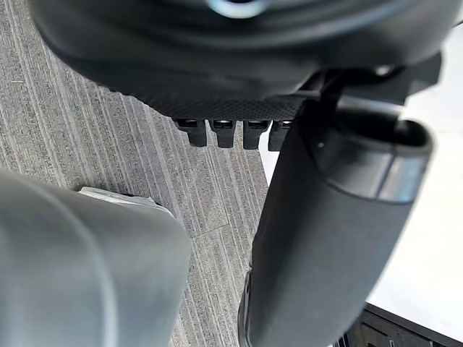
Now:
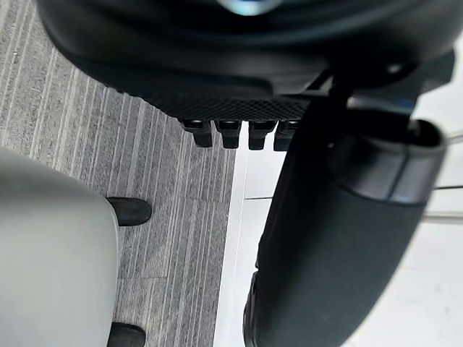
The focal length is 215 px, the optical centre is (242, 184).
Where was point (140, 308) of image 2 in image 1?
[218, 256]
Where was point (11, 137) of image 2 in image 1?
[20, 141]
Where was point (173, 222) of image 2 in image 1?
[213, 173]
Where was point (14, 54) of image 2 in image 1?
out of view
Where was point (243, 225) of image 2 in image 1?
hidden
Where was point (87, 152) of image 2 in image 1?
[103, 131]
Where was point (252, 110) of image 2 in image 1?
on the gripper
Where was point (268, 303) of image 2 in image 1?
on the gripper
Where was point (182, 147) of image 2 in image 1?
hidden
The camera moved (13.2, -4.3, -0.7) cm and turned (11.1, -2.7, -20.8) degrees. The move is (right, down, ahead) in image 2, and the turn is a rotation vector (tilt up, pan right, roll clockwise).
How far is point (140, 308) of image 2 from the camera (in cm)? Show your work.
In image 1: (218, 256)
Lens distortion: small
Without the rotation = (218, 256) rotated by (-11.1, 2.7, 20.8) degrees = (193, 292)
Shift in x = 193 - 140 = 53 px
Pixels from centre = 193 - 242 = -49 px
Depth = (focal length * move right - pixels from centre * move ahead) / shift = (215 * 13.2 - (-49) * (-0.7)) / 53 = (2838 - 34.3) / 53 = 2803.7 / 53 = 52.9 cm
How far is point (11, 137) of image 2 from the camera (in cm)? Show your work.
In image 1: (20, 141)
Lens distortion: small
Without the rotation = (20, 141) rotated by (-11.1, 2.7, 20.8) degrees = (70, 116)
Shift in x = 70 - 11 = 59 px
Pixels from centre = 70 - 242 = -172 px
Depth = (focal length * move right - pixels from centre * move ahead) / shift = (215 * 13.2 - (-172) * (-0.7)) / 59 = (2838 - 120.4) / 59 = 2717.6 / 59 = 46.1 cm
